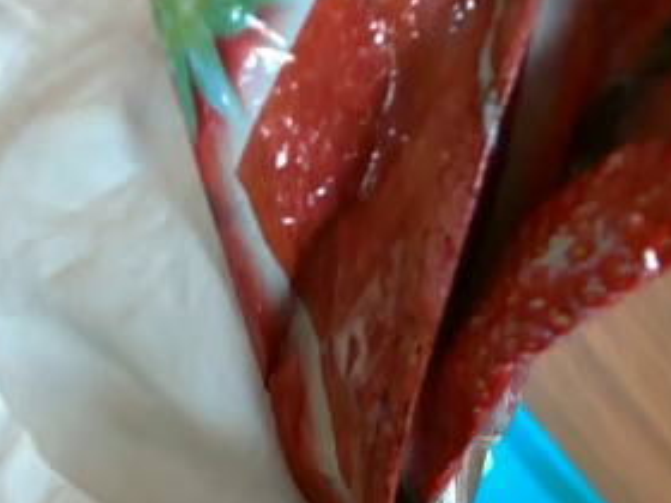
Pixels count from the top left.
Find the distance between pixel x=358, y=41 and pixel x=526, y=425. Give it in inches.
Looks like 9.3 in.

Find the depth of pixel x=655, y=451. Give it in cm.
I'd say 36.7 cm.

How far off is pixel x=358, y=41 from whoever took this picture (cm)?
13.4 cm from the camera.

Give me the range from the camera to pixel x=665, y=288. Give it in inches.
Somewhere near 14.2 in.

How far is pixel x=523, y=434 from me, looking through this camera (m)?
About 0.331 m.

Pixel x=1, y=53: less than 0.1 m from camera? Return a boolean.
false

